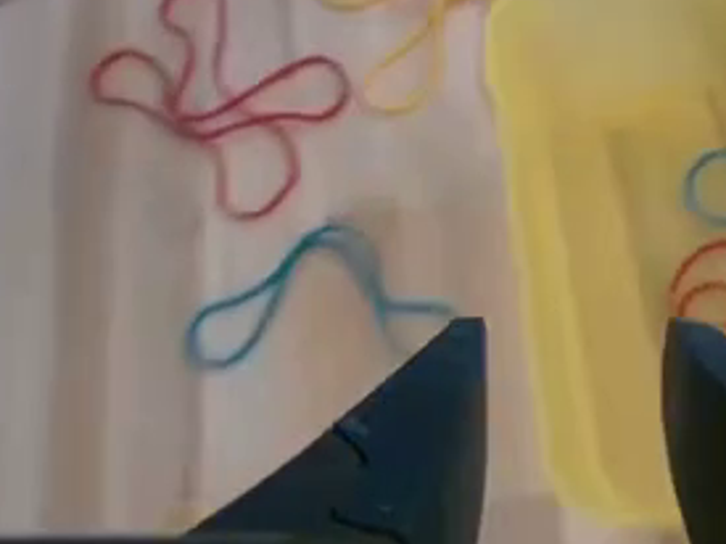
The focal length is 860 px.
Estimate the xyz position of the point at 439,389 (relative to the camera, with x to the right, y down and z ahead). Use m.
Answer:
(0.008, 0.011, 0.084)

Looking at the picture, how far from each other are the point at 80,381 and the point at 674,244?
0.249 m

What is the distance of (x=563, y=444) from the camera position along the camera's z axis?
248mm

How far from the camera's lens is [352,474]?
6.8cm

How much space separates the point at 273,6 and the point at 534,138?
0.555 ft

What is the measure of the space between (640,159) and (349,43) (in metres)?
0.150

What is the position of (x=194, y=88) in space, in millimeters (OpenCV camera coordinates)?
(-78, -88, 422)

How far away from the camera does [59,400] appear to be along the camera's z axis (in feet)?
1.263

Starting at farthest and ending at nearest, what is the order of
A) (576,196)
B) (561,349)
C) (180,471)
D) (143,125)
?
(143,125) → (180,471) → (576,196) → (561,349)

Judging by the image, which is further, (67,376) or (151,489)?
(67,376)

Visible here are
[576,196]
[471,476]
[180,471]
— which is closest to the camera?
[471,476]

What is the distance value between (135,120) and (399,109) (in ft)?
0.440

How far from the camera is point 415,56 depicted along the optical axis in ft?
1.251

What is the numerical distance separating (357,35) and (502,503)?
0.220 meters

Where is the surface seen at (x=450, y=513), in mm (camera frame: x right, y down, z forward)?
(8, 21, 75)

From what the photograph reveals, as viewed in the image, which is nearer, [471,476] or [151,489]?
[471,476]

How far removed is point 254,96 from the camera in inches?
16.01

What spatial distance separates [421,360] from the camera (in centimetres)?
9.4

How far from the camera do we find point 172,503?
0.347 metres

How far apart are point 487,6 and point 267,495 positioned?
344 mm

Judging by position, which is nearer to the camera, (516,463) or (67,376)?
(516,463)

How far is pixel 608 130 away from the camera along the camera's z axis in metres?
0.332

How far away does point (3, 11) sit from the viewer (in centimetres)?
49.3
